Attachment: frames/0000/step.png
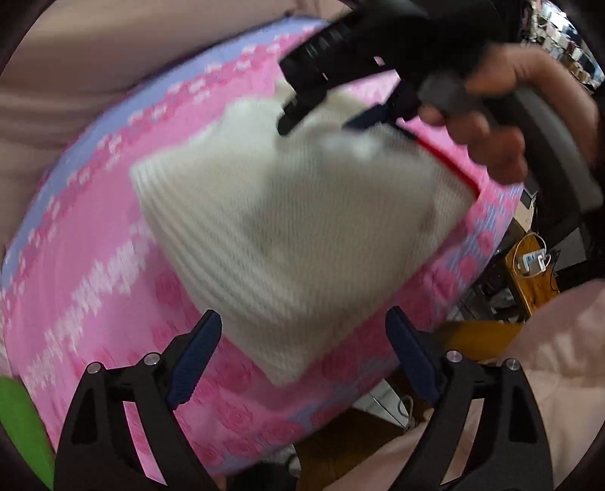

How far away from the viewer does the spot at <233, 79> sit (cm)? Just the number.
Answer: 33.3
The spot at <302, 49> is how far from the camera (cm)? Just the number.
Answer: 9.3
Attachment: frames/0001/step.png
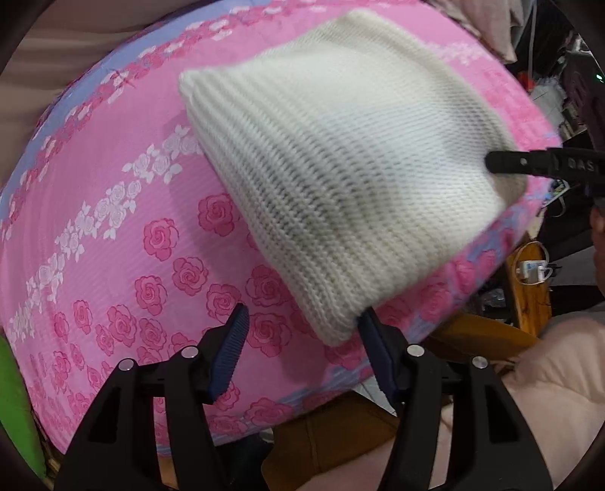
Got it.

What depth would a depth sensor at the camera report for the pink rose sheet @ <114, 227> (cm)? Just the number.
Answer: 17.2
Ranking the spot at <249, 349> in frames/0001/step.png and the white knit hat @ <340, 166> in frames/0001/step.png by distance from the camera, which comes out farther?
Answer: spot at <249, 349> in frames/0001/step.png
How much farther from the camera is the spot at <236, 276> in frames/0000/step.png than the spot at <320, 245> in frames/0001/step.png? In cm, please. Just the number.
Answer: 3.8
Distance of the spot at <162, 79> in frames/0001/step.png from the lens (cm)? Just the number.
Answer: 21.4
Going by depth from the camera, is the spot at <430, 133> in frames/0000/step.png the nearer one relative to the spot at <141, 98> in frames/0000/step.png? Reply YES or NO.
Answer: YES
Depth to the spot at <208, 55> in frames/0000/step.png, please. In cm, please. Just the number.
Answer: 38.7
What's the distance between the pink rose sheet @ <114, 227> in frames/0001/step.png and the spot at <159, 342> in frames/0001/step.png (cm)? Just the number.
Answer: 11.9
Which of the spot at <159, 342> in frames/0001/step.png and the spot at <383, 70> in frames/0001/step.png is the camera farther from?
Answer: spot at <159, 342> in frames/0001/step.png
